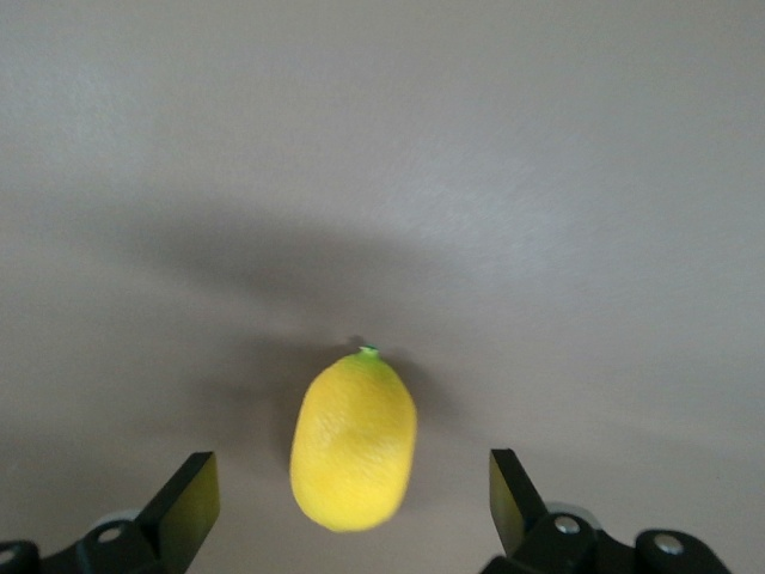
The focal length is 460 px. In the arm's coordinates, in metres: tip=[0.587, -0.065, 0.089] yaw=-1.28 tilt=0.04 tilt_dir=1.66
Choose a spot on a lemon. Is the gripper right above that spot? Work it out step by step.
Lemon: at (354, 441)
Spot straight below the gripper: (365, 403)
Gap right in the picture: about -0.006 m
Gap up in the picture: about -0.015 m
Picture right, in the arm's axes = (cos(yaw), sin(yaw)) = (cos(-1.28), sin(-1.28)) = (0.287, -0.958)
Picture up, in the arm's axes = (-sin(yaw), cos(yaw)) = (0.958, 0.287)
Move = gap right * picture right + gap up * picture up = -0.006 * (0.287, -0.958) + (-0.015) * (0.958, 0.287) = (-0.016, 0.001) m
Goal = tip + move = (0.587, -0.065) + (-0.016, 0.001) = (0.571, -0.064) m
Length of the move = sqrt((-0.016)^2 + 0.001^2) = 0.016 m
Lined up (within 0.02 m)? 0.016 < 0.02, so yes
